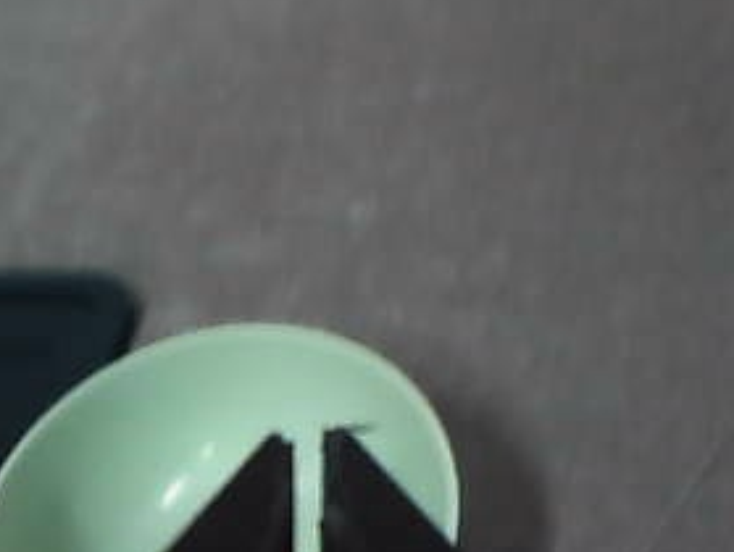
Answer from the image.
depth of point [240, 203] Close to 51.3 centimetres.
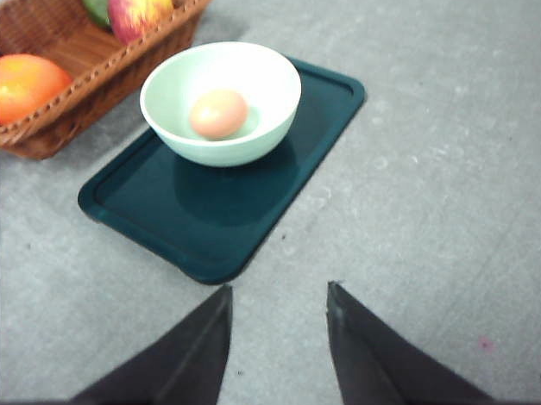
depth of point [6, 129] Close to 31.5 centimetres.
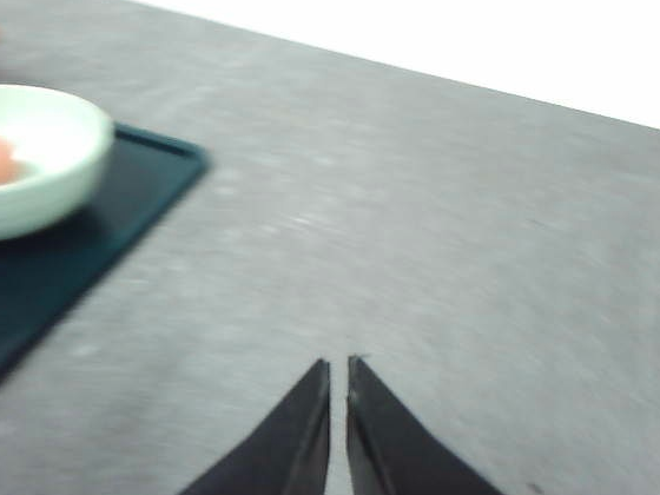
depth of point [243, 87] Close to 57.3 centimetres.
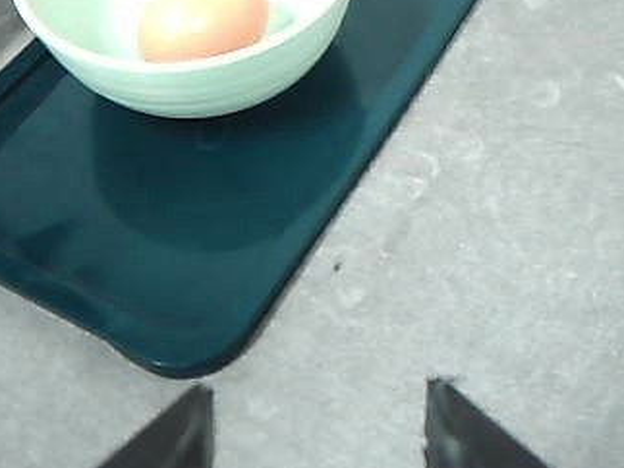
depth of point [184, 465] Close to 10.2 centimetres.
